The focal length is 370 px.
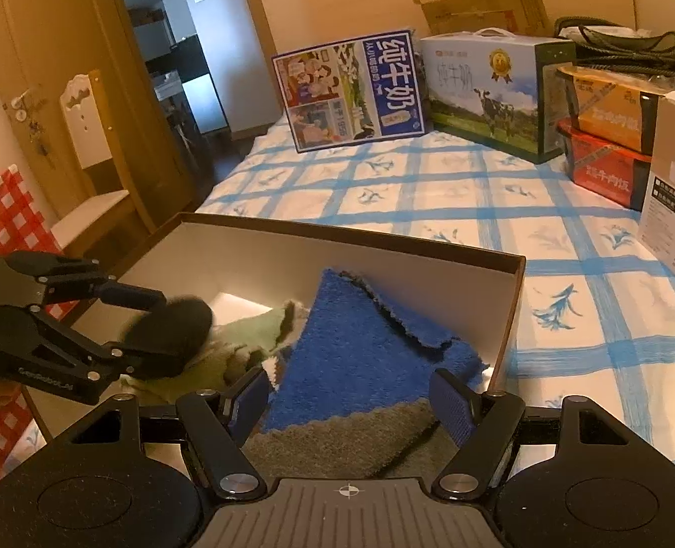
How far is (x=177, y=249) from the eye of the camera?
380mm

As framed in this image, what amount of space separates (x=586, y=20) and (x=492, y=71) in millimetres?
988

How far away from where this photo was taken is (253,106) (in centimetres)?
273.8

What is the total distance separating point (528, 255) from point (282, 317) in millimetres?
266

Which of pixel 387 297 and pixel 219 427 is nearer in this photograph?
pixel 219 427

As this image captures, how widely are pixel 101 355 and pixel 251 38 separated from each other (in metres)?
2.855

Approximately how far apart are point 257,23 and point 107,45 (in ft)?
2.670

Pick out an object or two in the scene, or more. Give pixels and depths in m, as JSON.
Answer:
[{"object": "blue towel", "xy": [350, 355], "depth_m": 0.265}]

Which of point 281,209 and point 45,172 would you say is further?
point 45,172

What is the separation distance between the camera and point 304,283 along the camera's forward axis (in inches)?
13.13

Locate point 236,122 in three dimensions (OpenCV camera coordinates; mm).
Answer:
(-848, -1261, 2883)

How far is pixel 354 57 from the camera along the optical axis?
0.637 metres

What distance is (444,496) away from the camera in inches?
2.08

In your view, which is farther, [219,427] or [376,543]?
[219,427]

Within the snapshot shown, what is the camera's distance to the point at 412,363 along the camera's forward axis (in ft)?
0.838

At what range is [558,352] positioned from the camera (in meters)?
0.268

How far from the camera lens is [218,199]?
68.8 cm

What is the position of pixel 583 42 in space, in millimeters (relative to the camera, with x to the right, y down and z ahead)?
(720, -699, 777)
